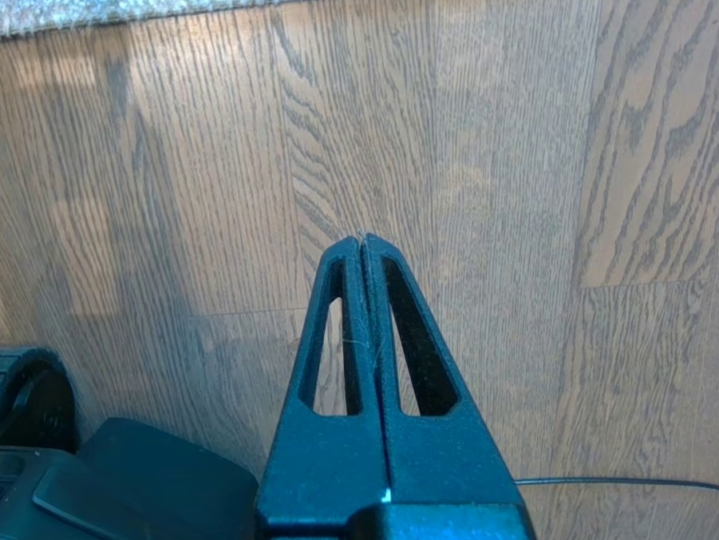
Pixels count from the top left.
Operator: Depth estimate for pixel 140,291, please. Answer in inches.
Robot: Maybe 19.3in.
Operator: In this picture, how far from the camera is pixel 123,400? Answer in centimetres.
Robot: The depth is 54.3cm.
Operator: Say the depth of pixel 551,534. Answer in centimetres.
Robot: Close to 62.2cm.
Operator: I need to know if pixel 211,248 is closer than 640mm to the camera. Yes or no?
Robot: Yes
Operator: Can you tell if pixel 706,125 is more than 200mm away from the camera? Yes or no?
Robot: Yes
